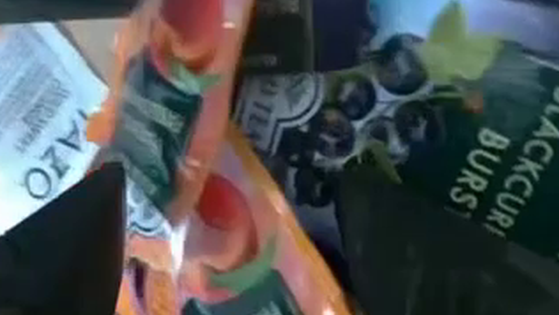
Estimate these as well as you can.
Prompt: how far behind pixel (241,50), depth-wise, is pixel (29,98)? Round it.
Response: 4 cm

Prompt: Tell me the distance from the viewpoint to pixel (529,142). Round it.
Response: 10 cm

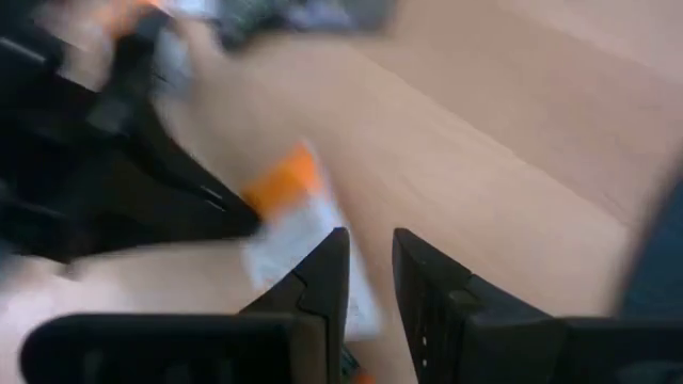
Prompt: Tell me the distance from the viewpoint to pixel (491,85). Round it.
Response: 14 cm

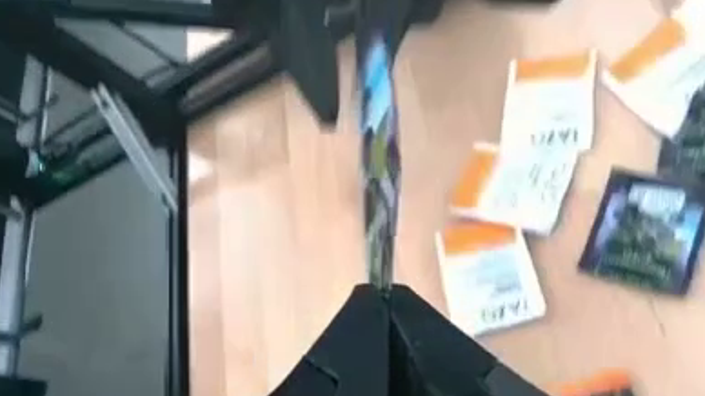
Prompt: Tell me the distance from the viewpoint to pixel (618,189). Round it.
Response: 41 cm

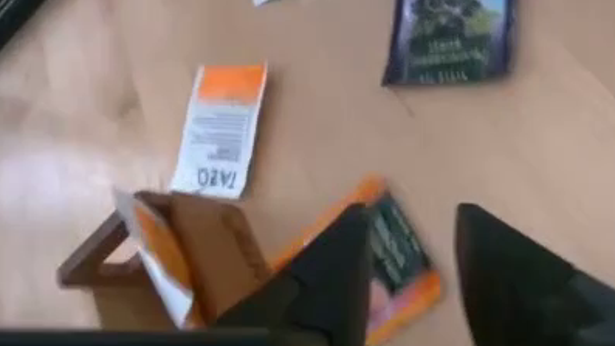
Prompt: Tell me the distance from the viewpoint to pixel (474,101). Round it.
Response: 22 cm

